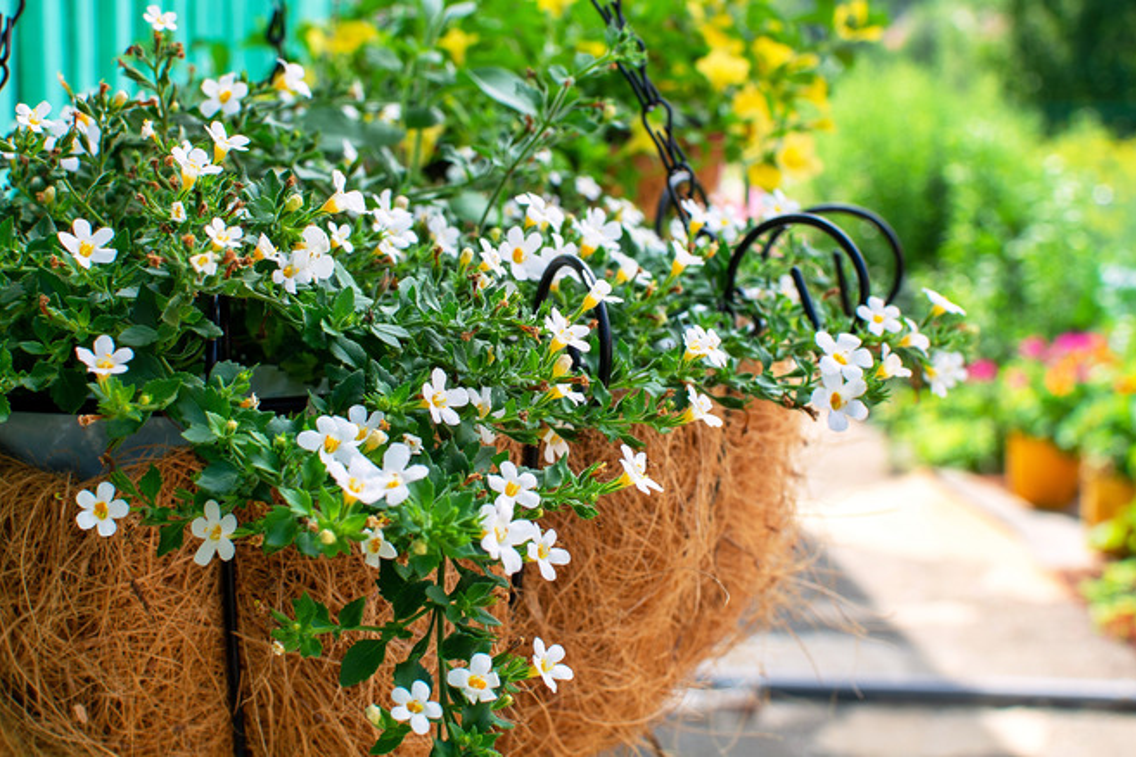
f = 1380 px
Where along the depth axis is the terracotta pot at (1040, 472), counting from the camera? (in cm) Approximately 355.7 cm.
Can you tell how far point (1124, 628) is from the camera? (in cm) About 278.4 cm from the camera.
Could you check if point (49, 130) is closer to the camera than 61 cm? No.
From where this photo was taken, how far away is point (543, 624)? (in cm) About 107.1 cm.
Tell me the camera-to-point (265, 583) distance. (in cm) That's 102.2 cm.
